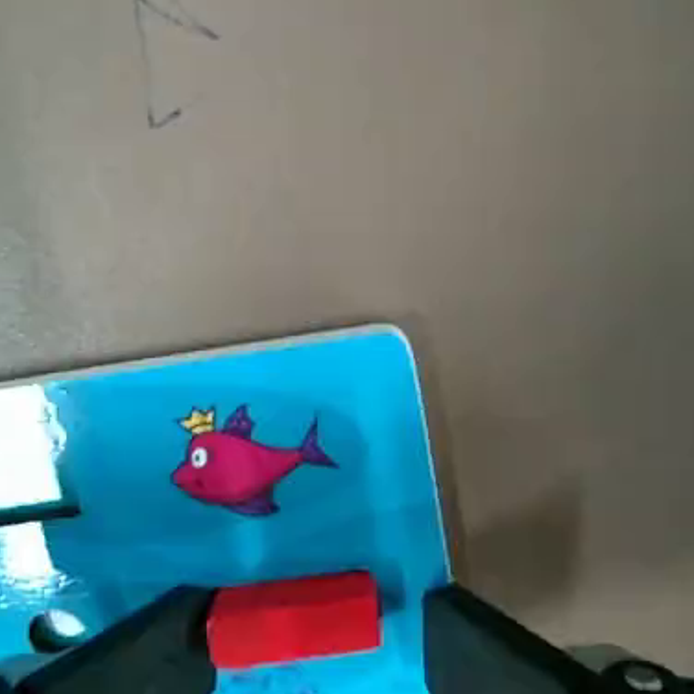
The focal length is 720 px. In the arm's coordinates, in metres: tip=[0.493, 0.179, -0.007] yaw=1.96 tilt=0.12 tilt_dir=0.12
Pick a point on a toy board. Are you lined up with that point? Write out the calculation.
Toy board: at (316, 525)
Where the gripper would land: (332, 574)
Offset right in the picture ≈ -0.001 m
Offset up in the picture ≈ 0.019 m
Picture right, in the arm's axes = (cos(yaw), sin(yaw)) = (cos(1.96), sin(1.96)) = (-0.379, 0.925)
Picture up, in the arm's axes = (-sin(yaw), cos(yaw)) = (-0.925, -0.379)
Move = offset right × picture right + offset up × picture up = -0.001 × (-0.379, 0.925) + 0.019 × (-0.925, -0.379) = (-0.017, -0.008) m
New position = tip + move = (0.493, 0.179) + (-0.017, -0.008) = (0.476, 0.171) m
Distance to move = √((-0.017)² + (-0.008)²) = 0.019 m
Lined up (within 0.02 m)? 0.019 < 0.02, so yes
